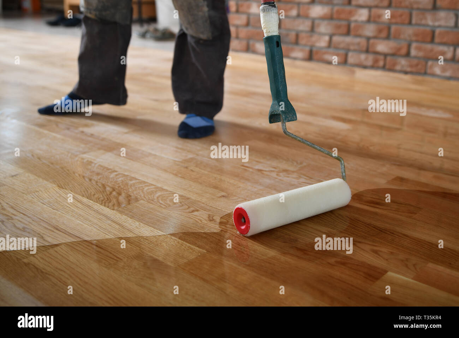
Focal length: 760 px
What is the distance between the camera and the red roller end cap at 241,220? ~153.2 cm
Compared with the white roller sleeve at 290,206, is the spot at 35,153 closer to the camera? no
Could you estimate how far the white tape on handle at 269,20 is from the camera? ~154.3 cm
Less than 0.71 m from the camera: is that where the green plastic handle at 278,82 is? no
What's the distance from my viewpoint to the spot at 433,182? ~179.8 cm
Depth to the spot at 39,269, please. ~140.6 cm
